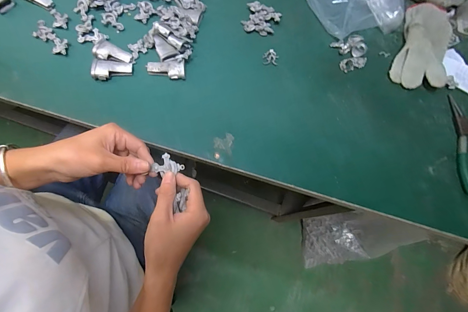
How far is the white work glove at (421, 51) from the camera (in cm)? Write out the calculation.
Endpoints: (420, 3), (419, 86)
Actual size ≈ 15.1 cm
Size in pixels = √((420 - 419)² + (86 - 3)²) = 83 px
Focal length ≈ 260 px
Depth = focal length · actual size / size in pixels = 260 · 15.1 / 83 = 47.3 cm
